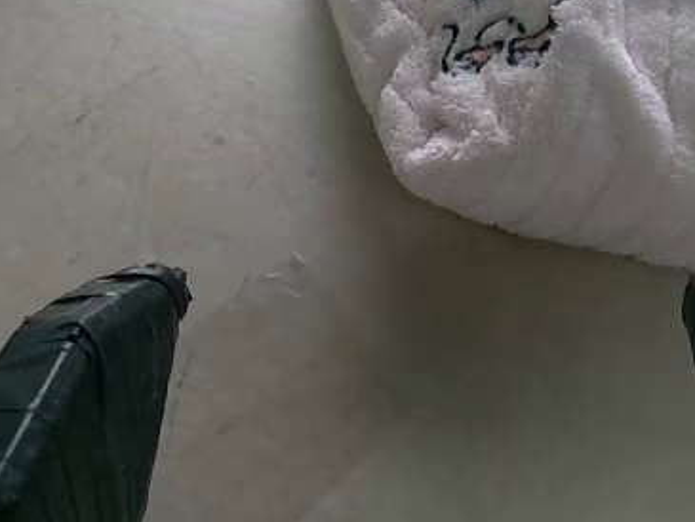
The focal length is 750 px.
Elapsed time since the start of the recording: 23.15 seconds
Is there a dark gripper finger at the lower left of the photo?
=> Yes, there is.
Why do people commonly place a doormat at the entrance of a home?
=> A doormat allows people to wipe dirt and moisture from their shoes before entering.
Find the depth of pixel [299, 301].
=> 0.177 meters
Range to pixel [423, 193]?
=> 0.170 meters
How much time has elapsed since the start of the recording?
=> 23.15 seconds
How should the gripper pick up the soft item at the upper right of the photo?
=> It should pinch a raised fold of the material gently and lift it slowly.
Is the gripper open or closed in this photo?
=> The gripper appears to be open, with its fingers far apart.
